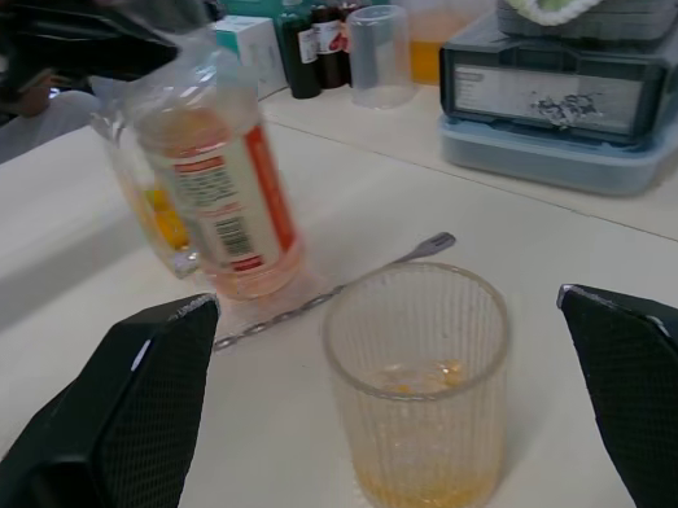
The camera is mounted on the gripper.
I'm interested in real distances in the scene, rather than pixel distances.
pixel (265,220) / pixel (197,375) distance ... 19.7 centimetres
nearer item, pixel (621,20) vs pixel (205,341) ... Pixel (205,341)
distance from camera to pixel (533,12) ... 33.5 centimetres
